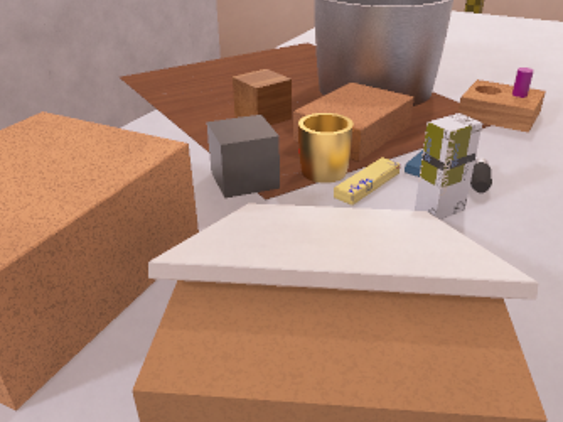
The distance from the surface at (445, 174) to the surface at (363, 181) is 3 inches.
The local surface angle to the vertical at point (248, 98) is 0°.
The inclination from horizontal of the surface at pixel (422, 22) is 88°.
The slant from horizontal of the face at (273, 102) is 90°.
